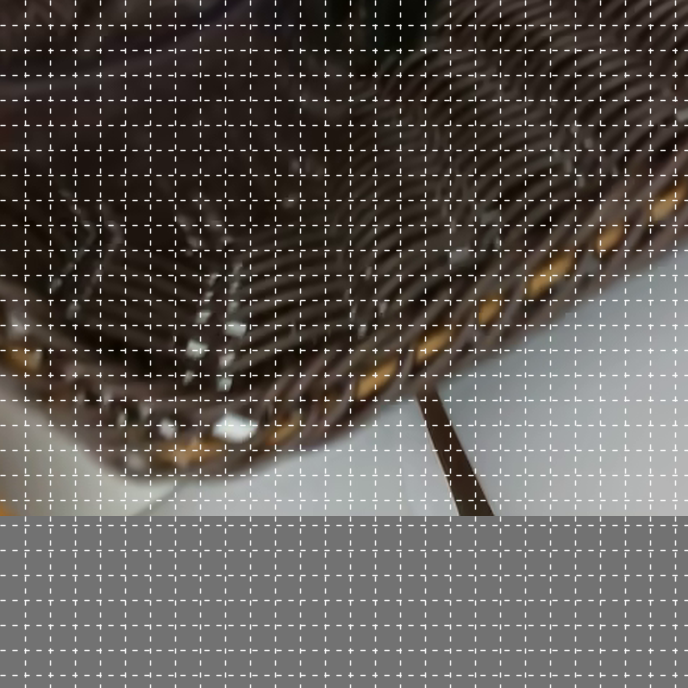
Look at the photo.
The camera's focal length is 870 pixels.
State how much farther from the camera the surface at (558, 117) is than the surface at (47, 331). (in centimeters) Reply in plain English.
Depth difference is 2.4 centimeters.

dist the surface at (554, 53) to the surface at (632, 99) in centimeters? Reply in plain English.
Roughly 2.7 centimeters.

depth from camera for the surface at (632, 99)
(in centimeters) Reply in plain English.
The surface at (632, 99) sits about 16.1 centimeters away.

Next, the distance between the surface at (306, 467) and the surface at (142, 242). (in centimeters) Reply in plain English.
Just about 9.7 centimeters.

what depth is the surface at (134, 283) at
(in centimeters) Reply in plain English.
I'd say 16.5 centimeters.

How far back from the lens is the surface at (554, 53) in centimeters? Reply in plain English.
18.3 centimeters or so.

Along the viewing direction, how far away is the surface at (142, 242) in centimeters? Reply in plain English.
17.5 centimeters, roughly.

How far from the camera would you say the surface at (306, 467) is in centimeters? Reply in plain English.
The surface at (306, 467) sits about 24.5 centimeters away.

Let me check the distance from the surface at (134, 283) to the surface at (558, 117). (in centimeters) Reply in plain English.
Roughly 8.7 centimeters.

